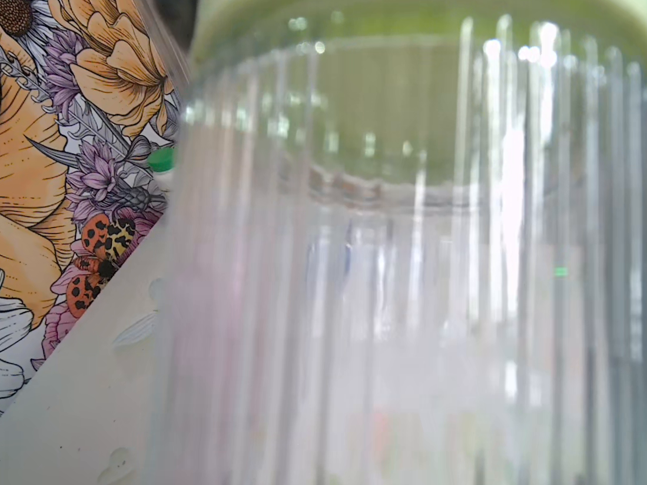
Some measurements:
From the point at (57,279), how far is the point at (641,383)? In centimetres, please. Answer: 66
What is the depth value of the point at (13,213)? In centimetres, please. Answer: 55
I want to know how far the point at (88,468) is from the camera. In centimetres, please. Answer: 44
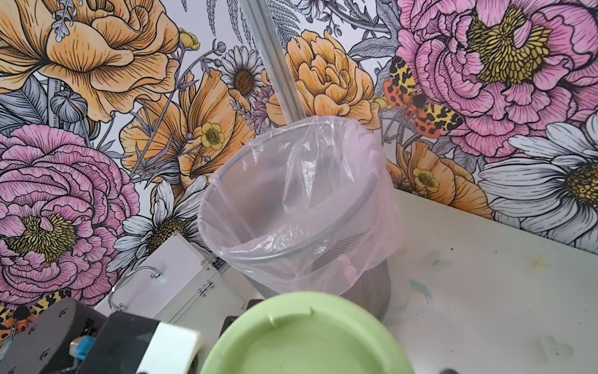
From the point at (581,97), how far is the point at (550,336)? In centimetres, please. Answer: 30
What is the depth value of the point at (581,97)? In centimetres, please. Answer: 38
I want to know how far the point at (477,117) is from the camera. In centimetres, please. Answer: 49
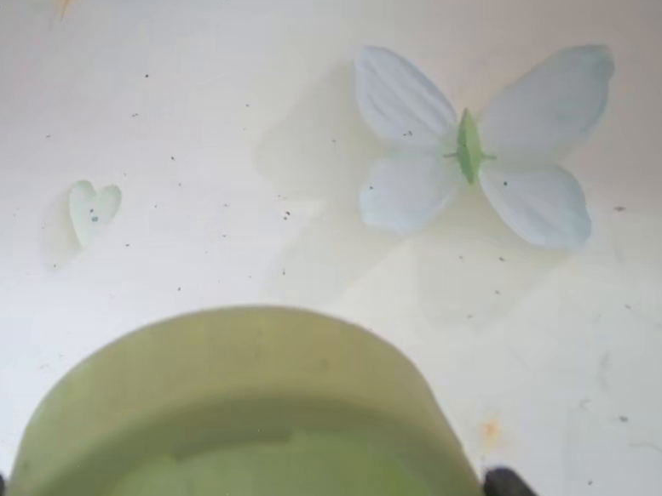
From the point at (238,207), how far is the point at (658,306)? In centimetres, please. Answer: 17
What is the depth value of the point at (307,383)? In centimetres, please. Answer: 8
I want to know how far the point at (437,369) is from the camera. In centimetres, please. Answer: 24
